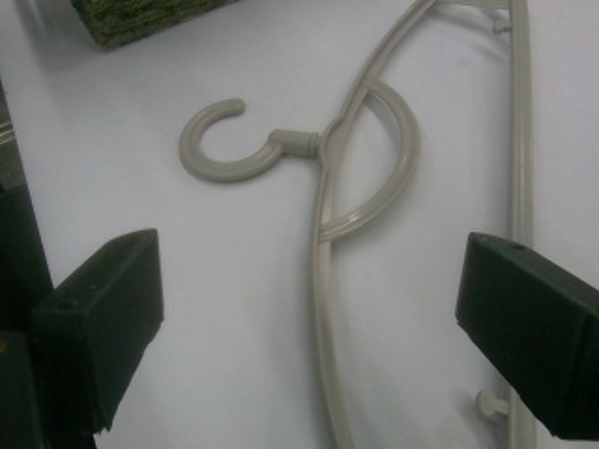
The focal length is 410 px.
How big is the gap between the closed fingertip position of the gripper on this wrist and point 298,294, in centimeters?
8.2

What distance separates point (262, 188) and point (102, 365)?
165 millimetres

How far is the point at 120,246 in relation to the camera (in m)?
0.08

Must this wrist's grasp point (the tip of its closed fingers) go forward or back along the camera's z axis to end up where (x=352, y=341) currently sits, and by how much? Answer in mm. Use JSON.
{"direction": "forward", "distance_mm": 66}

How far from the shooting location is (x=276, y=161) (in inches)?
9.18

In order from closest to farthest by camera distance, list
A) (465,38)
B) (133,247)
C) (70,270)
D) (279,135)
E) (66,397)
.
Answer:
(66,397) < (133,247) < (70,270) < (279,135) < (465,38)

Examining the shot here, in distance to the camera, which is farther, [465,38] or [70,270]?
[465,38]

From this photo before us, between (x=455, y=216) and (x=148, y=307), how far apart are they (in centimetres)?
17.0

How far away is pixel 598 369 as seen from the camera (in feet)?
0.23

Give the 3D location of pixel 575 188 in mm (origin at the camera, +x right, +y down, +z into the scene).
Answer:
(142, -19, 219)

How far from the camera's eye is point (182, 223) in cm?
21.2

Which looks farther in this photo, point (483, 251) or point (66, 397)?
point (483, 251)

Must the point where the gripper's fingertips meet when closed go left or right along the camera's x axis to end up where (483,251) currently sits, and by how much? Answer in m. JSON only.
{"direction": "right", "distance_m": 0.039}

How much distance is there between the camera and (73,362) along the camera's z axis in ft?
0.20

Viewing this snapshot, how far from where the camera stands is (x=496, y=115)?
24.9 centimetres

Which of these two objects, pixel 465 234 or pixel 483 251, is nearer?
pixel 483 251

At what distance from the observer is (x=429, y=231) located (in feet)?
0.68

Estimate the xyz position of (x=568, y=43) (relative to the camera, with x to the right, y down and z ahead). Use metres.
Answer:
(0.178, -0.120, 0.281)

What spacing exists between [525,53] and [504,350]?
0.794ft

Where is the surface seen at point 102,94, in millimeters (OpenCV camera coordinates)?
(-135, -89, 268)

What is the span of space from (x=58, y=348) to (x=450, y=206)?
0.19 metres

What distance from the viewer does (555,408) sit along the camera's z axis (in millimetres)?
73

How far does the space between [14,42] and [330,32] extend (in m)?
0.25

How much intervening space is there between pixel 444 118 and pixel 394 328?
135 mm

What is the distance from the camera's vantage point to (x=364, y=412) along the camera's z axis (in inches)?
6.44

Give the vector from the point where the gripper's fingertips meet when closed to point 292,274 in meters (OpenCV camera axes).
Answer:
(-0.005, 0.017, 0.083)

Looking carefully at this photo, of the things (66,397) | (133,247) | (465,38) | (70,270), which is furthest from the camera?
(465,38)
